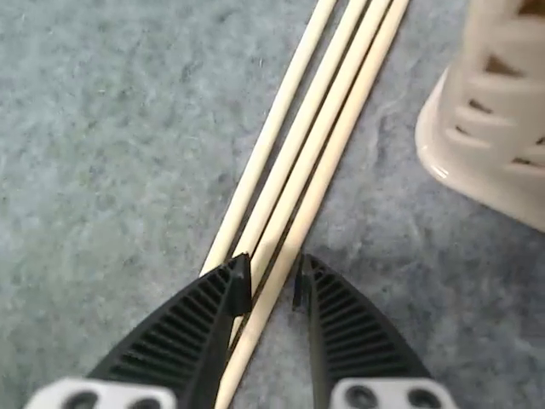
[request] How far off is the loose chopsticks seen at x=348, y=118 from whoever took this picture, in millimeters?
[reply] ~136 millimeters.
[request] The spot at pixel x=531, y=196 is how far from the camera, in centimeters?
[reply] ~10.6 centimeters.
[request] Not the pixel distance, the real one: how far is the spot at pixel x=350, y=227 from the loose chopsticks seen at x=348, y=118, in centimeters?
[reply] ~3.9 centimeters.
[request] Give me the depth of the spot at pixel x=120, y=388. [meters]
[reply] ~0.074 meters.
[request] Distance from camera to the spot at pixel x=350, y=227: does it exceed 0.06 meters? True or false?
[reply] True.
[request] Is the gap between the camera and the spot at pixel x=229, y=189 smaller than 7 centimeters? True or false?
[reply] False.
